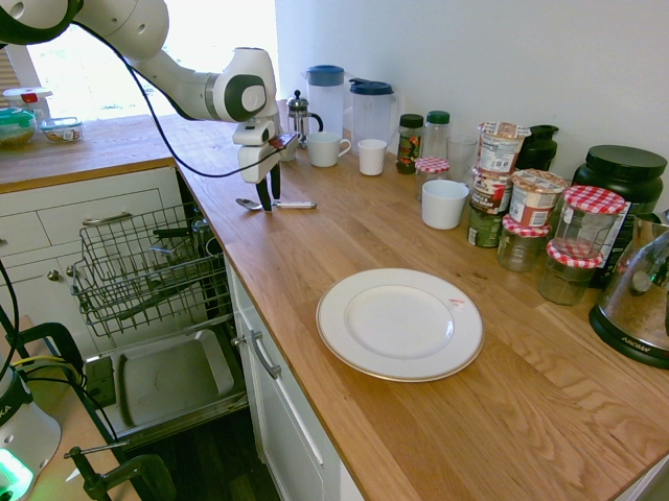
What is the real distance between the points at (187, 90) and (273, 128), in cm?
18.1
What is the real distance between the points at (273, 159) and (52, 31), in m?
0.527
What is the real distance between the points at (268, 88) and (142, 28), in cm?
30.0
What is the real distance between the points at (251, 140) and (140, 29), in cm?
30.0
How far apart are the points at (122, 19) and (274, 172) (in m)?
0.491
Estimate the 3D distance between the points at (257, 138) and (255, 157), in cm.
3.8
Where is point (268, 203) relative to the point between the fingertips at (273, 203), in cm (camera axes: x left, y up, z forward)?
0.4, -0.6, -5.1
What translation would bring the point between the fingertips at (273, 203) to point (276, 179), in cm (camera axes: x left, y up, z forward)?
-0.8, 5.9, 0.1
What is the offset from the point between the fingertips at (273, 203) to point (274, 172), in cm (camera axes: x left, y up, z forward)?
-0.4, 7.3, -0.7
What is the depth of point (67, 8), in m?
0.417
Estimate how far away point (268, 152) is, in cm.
89.5
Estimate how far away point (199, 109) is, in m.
0.768
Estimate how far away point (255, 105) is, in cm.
77.2
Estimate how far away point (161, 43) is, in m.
0.581
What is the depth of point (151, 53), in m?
0.584
